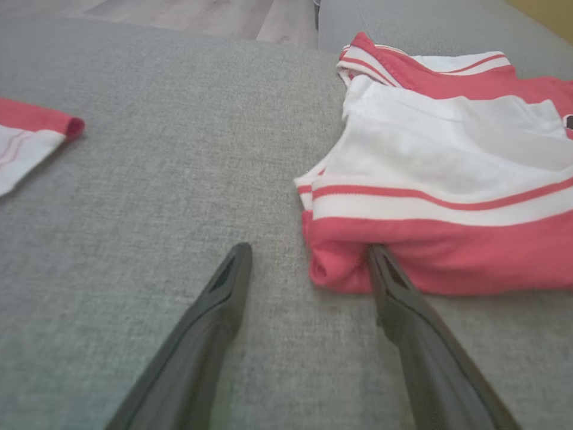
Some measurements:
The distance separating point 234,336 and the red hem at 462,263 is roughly 7.8 centimetres.
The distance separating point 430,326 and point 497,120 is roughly 14.2 centimetres.
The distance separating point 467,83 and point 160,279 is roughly 25.9 centimetres.
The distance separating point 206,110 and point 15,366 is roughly 13.0 centimetres.
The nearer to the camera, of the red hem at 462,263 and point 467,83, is the red hem at 462,263.
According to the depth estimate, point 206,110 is 16.0 centimetres from the camera.
